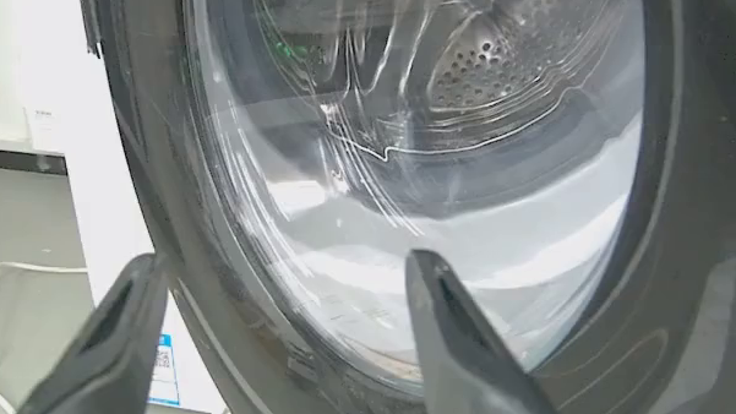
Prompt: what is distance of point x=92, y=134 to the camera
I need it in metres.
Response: Depth: 0.477 metres.

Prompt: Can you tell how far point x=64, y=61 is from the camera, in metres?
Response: Roughly 0.449 metres.

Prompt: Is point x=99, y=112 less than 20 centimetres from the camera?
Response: No

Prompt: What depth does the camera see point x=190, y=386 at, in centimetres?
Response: The camera is 62.0 centimetres from point x=190, y=386.

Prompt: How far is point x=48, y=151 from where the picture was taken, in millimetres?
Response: That's 1122 millimetres.

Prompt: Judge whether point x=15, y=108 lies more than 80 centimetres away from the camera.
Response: Yes

